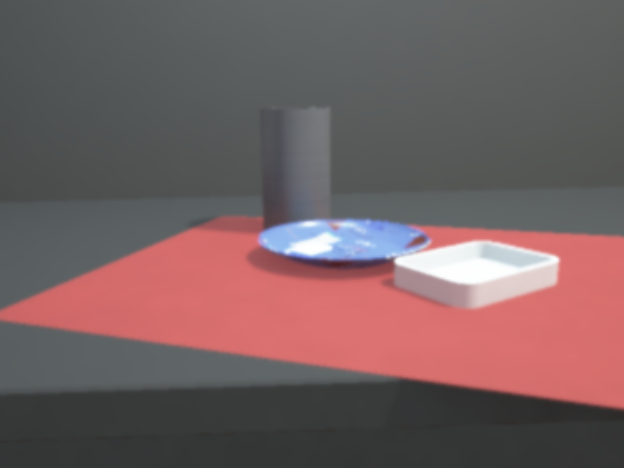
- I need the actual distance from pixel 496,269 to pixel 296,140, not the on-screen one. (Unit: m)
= 0.228
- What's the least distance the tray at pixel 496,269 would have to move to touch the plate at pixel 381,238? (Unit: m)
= 0.007
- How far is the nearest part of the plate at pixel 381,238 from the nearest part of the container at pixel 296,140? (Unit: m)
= 0.010
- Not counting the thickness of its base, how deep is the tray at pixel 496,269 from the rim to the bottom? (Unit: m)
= 0.014
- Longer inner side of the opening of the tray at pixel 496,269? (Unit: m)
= 0.100
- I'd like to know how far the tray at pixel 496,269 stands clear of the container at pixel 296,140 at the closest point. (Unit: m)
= 0.164
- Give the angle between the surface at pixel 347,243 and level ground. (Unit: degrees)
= 1
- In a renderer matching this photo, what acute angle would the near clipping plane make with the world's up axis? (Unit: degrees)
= 13
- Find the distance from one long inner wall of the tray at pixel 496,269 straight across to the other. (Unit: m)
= 0.069
